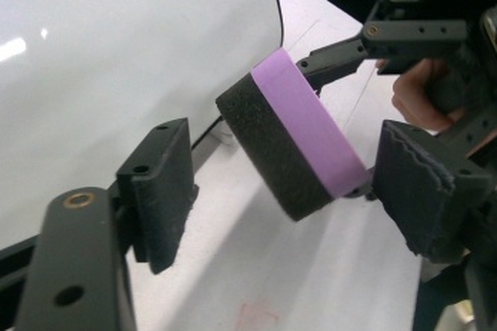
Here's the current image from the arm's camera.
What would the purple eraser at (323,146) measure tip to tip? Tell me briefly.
Roughly 4.9 cm.
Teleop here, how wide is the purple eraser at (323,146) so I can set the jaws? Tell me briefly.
Around 1.3 cm across.
